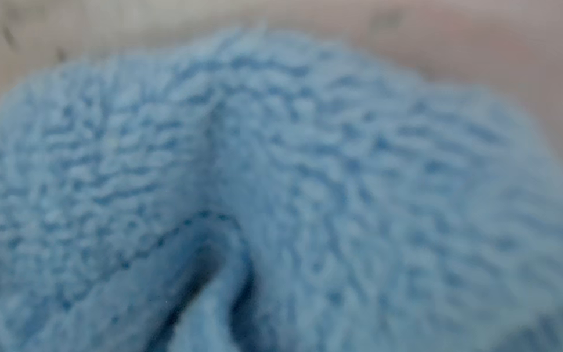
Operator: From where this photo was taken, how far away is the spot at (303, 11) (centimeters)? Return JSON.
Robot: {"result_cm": 4.7}
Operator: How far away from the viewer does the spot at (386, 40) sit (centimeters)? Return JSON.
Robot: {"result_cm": 5.0}
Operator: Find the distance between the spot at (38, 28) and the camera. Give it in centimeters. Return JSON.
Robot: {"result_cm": 4.8}
